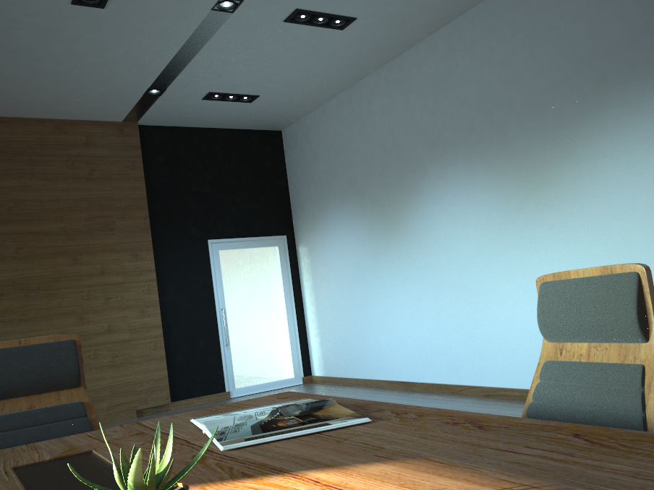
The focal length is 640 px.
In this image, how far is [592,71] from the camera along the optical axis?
515 centimetres

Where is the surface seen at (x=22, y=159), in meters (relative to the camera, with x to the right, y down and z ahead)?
(-3.55, -0.99, 7.55)

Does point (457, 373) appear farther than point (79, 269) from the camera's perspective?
No

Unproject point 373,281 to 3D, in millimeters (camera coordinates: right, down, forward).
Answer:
(569, 447, 7794)

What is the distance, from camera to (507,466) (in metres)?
1.08

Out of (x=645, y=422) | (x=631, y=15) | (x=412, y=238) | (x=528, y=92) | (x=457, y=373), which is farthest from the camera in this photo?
(x=412, y=238)

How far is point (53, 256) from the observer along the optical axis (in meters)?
7.56

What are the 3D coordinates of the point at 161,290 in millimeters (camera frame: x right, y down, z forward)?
(-2135, 586, 8264)

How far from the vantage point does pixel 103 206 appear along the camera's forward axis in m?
7.94

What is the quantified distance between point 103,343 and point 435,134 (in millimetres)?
4589

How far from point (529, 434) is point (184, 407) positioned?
743 centimetres

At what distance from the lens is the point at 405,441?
1355mm

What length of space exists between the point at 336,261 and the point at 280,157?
1.97 meters

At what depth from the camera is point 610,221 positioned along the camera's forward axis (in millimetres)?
5059

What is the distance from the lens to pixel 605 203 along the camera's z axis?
5.09 metres

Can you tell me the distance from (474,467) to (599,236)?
4.50m

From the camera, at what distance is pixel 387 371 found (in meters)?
7.65

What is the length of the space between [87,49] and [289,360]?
4895 millimetres

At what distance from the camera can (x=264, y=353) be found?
891cm

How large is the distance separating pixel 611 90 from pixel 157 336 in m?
5.78

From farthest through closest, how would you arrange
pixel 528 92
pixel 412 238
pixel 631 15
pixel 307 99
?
pixel 307 99
pixel 412 238
pixel 528 92
pixel 631 15

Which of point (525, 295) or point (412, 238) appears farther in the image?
point (412, 238)

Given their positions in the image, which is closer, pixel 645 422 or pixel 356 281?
pixel 645 422
